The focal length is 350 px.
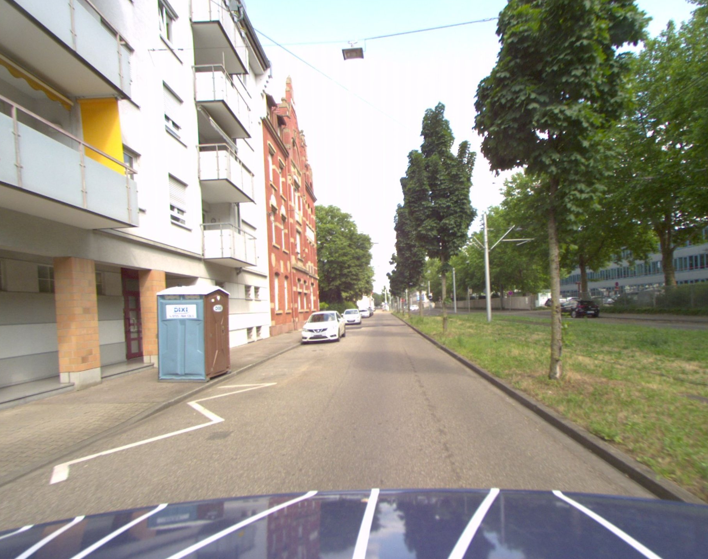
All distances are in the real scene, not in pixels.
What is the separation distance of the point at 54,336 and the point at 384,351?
30.6ft

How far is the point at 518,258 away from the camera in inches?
1605

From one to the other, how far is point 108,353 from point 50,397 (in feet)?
11.0

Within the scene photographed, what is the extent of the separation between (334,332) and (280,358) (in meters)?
3.90

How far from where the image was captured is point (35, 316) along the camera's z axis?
8.37m

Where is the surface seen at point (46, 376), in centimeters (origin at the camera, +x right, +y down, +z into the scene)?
(-701, 225, 842)

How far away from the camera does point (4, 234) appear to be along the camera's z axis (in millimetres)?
6612

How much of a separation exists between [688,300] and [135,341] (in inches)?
1230

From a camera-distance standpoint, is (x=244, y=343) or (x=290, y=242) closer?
(x=244, y=343)

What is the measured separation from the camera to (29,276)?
8385mm

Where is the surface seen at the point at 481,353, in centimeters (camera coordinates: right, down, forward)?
(385, 222, 1019)

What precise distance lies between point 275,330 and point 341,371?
40.7ft

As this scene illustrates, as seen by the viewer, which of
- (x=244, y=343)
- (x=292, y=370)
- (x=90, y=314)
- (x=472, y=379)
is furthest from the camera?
(x=244, y=343)

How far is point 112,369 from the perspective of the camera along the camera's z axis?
10.3 meters

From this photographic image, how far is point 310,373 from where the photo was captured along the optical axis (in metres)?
9.41

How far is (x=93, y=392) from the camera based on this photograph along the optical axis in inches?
314

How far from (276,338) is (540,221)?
17.2 meters

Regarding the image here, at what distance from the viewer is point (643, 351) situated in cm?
895

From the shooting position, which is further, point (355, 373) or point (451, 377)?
point (355, 373)

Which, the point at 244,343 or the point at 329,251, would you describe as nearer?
the point at 244,343

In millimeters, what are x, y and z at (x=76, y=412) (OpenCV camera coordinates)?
(-4978, 2415, 6536)

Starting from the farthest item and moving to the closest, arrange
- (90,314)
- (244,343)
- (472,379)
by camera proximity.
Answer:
(244,343), (90,314), (472,379)

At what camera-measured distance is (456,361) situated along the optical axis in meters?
9.66
